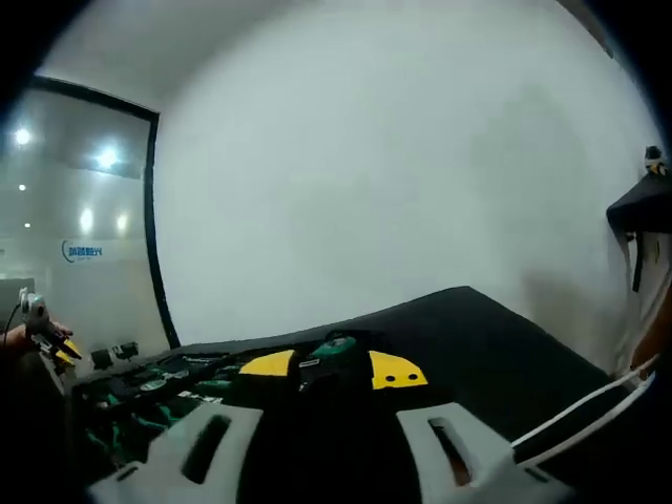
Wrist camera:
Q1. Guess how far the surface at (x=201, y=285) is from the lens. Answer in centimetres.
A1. Approximately 80.5 cm.

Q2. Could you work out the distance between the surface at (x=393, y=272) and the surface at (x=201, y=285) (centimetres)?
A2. Somewhere around 75.0 cm.

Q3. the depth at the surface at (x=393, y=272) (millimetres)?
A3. About 554 mm from the camera.

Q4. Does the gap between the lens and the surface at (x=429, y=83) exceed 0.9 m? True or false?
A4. False.

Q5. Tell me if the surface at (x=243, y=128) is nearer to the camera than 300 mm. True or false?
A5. False.

